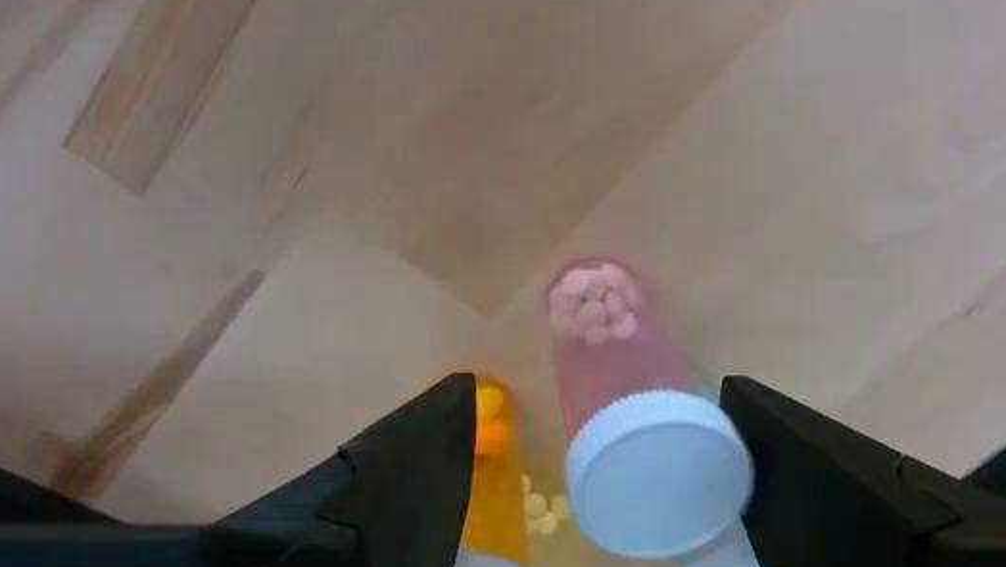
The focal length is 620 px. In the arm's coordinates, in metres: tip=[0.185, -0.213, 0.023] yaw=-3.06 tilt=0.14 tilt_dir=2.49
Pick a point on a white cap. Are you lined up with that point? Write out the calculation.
White cap: at (659, 473)
Going straight down, the gripper lands at: (610, 405)
Offset right in the image ≈ 0.002 m
Offset up in the image ≈ 0.004 m
Image right, in the arm's axes = (cos(yaw), sin(yaw)) = (cos(-3.06), sin(-3.06)) = (-0.997, -0.082)
Image up, in the arm's axes = (-sin(yaw), cos(yaw)) = (0.082, -0.997)
Move = offset right × image right + offset up × image up = 0.002 × (-0.997, -0.082) + 0.004 × (0.082, -0.997) = (-0.002, -0.004) m
Target = tip + move = (0.185, -0.213) + (-0.002, -0.004) = (0.183, -0.217) m
Distance to move = √((-0.002)² + (-0.004)²) = 0.004 m
Lined up (within 0.02 m)? 0.004 < 0.02, so yes
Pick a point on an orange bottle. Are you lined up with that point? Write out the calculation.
Orange bottle: at (492, 450)
Going straight down, the gripper lands at: (610, 405)
Offset right in the image ≈ -0.022 m
Offset up in the image ≈ -0.032 m
Image right, in the arm's axes = (cos(yaw), sin(yaw)) = (cos(-3.06), sin(-3.06)) = (-0.997, -0.082)
Image up, in the arm's axes = (-sin(yaw), cos(yaw)) = (0.082, -0.997)
Move = offset right × image right + offset up × image up = -0.022 × (-0.997, -0.082) + (-0.032) × (0.082, -0.997) = (0.019, 0.034) m
Target = tip + move = (0.185, -0.213) + (0.019, 0.034) = (0.204, -0.179) m
Distance to move = √(0.019² + 0.034²) = 0.039 m
Lined up (within 0.02 m)? 0.039 ≥ 0.02, so no
